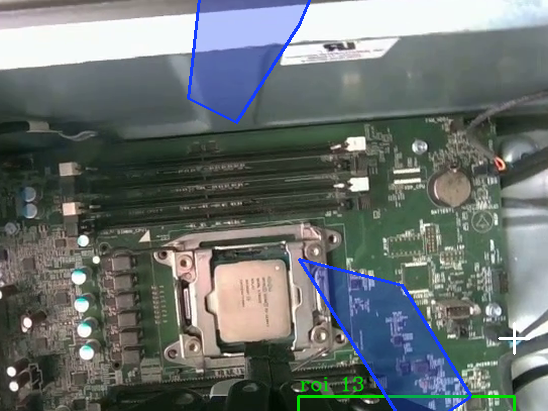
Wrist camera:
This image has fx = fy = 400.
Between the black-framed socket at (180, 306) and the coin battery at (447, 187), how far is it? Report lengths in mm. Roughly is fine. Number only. 160
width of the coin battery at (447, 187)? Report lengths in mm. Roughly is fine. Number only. 23
